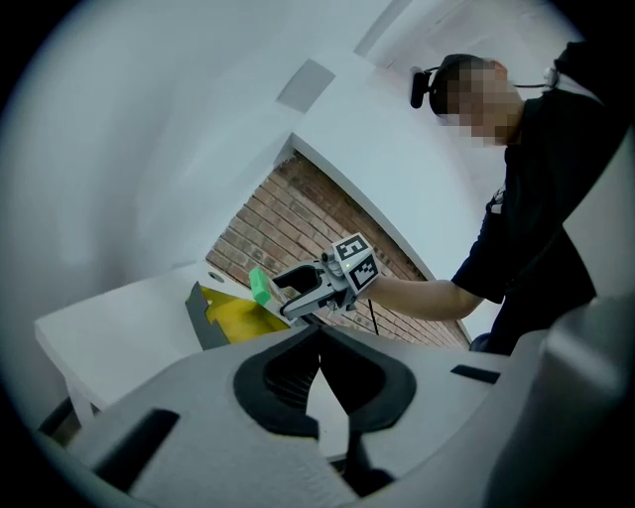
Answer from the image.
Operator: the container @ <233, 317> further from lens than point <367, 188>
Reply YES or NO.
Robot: NO
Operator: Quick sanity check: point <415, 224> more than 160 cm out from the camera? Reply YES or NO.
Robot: NO
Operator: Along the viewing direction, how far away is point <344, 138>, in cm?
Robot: 66.6 cm
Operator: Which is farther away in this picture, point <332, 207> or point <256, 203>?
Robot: point <332, 207>
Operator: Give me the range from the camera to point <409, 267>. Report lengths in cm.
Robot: 106.6 cm
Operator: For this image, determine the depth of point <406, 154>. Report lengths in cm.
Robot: 85.6 cm
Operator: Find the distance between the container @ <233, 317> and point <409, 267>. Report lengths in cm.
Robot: 117.2 cm
